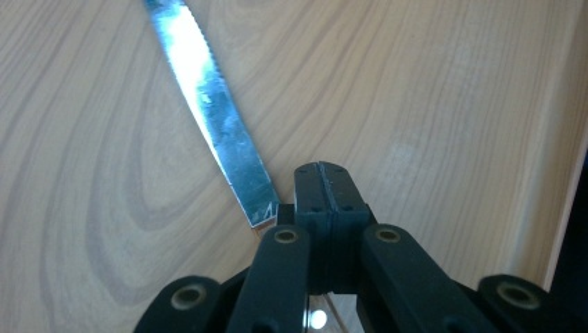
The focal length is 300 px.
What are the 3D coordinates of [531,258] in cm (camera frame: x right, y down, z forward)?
(9.4, 3.7, 11.9)

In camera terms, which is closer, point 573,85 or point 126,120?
point 126,120

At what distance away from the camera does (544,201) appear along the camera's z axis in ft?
0.403

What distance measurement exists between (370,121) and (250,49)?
55 mm

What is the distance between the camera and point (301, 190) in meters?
0.083

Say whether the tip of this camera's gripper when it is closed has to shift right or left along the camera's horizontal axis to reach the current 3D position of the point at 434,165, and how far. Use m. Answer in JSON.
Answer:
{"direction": "right", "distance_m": 0.047}

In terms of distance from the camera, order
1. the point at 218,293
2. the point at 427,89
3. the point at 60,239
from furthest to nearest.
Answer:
the point at 427,89, the point at 60,239, the point at 218,293

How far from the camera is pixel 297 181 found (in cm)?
8.8

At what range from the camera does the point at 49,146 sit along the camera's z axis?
0.106m

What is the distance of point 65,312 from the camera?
0.332ft

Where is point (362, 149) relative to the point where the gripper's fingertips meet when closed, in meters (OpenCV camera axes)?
(0.017, -0.014, 0.005)

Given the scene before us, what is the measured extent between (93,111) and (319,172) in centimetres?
8.5

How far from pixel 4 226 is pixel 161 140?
0.059 m

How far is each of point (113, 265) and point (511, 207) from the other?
0.156 m

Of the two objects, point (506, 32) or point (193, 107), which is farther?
point (506, 32)

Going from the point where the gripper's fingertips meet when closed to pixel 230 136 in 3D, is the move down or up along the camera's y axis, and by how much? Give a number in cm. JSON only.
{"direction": "up", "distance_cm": 1.9}

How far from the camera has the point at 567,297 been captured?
0.414 ft

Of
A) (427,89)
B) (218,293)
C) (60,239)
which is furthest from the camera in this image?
(427,89)

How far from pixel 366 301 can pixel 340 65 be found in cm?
8.8

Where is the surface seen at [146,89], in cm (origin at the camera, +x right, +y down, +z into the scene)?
(-5.5, -2.9, 11.2)

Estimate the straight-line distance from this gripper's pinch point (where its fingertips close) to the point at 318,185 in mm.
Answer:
28

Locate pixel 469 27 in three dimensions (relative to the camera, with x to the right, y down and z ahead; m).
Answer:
(0.076, -0.061, 0.130)

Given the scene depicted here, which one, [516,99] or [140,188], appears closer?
[140,188]

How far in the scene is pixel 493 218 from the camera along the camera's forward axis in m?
0.123

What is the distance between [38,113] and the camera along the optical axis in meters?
0.107

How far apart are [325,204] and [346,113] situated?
54mm

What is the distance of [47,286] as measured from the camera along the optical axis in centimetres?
10.1
